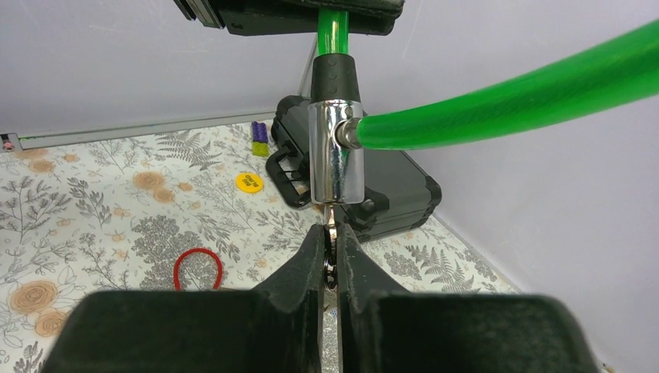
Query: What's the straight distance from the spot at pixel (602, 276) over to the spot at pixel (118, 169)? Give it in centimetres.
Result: ~82.7 centimeters
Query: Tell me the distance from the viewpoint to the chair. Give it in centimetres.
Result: chair not visible
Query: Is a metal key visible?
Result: yes
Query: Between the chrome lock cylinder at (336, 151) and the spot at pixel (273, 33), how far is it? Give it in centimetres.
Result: ~7.4 centimeters
